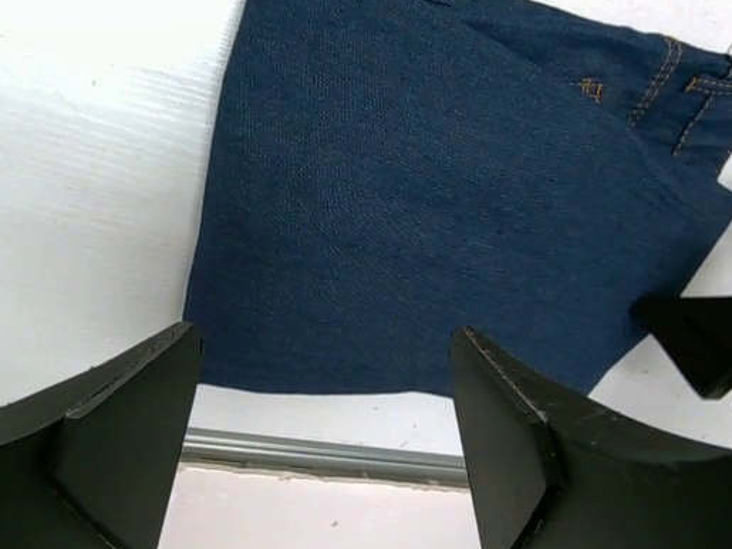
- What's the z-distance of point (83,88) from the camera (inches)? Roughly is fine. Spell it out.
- eleven inches
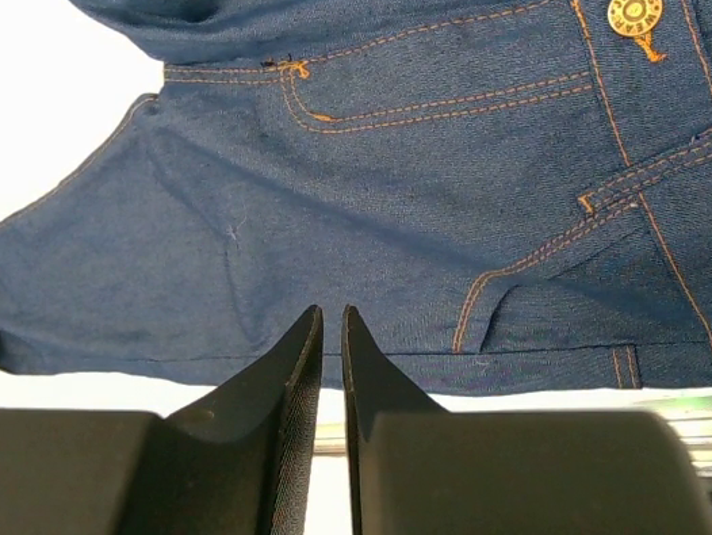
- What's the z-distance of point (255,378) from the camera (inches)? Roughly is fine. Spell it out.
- four inches
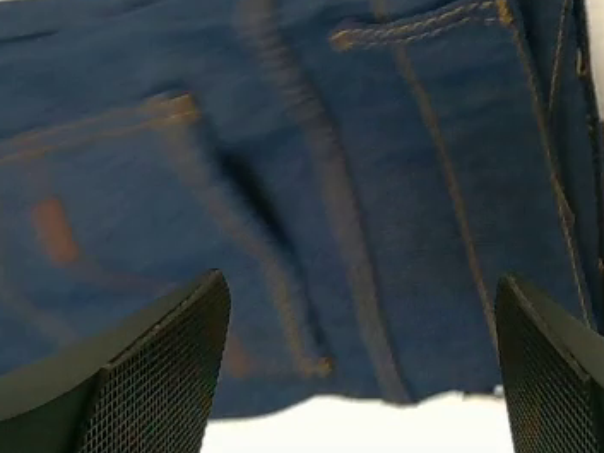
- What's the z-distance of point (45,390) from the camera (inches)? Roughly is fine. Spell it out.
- three inches
